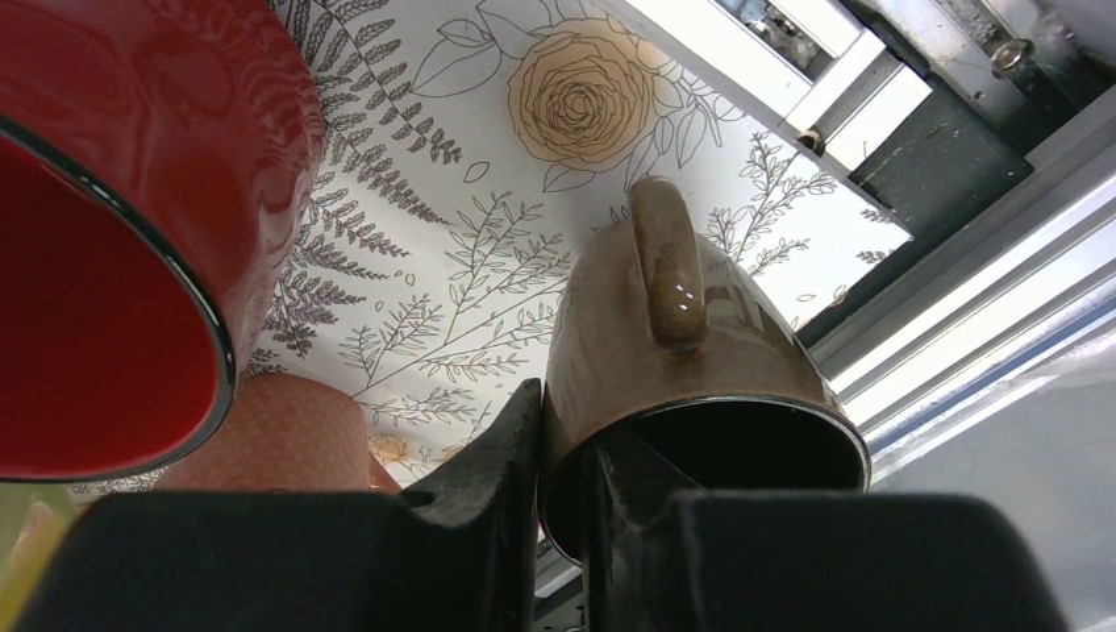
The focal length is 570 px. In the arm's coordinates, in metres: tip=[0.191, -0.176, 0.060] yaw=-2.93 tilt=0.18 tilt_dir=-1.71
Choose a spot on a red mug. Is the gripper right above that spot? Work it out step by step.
Red mug: at (161, 112)
Spot straight below the gripper: (550, 269)
Error right in the picture ≈ -0.060 m
Error up in the picture ≈ 0.080 m
Picture right, in the arm's axes = (cos(yaw), sin(yaw)) = (cos(-2.93), sin(-2.93)) = (-0.978, -0.210)
Picture up, in the arm's axes = (-sin(yaw), cos(yaw)) = (0.210, -0.978)
Move = error right * picture right + error up * picture up = -0.060 * (-0.978, -0.210) + 0.080 * (0.210, -0.978) = (0.075, -0.066) m
Target = tip + move = (0.191, -0.176) + (0.075, -0.066) = (0.266, -0.242) m
Length of the move = sqrt(0.075^2 + (-0.066)^2) = 0.100 m
Lined up (within 0.02 m)? 0.100 >= 0.02, so no
